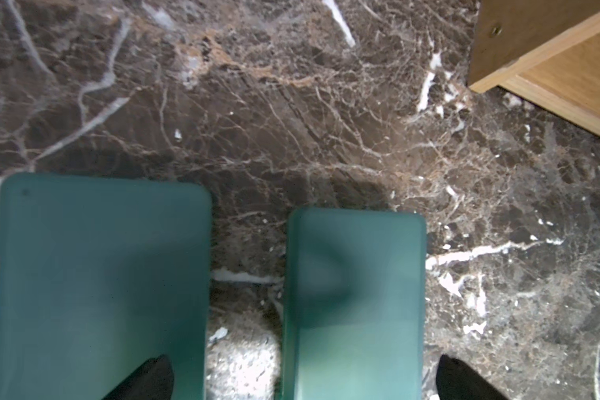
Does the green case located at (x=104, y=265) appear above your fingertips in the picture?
yes

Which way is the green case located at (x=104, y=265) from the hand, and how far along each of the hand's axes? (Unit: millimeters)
left 75 mm, then up 31 mm, then forward 17 mm

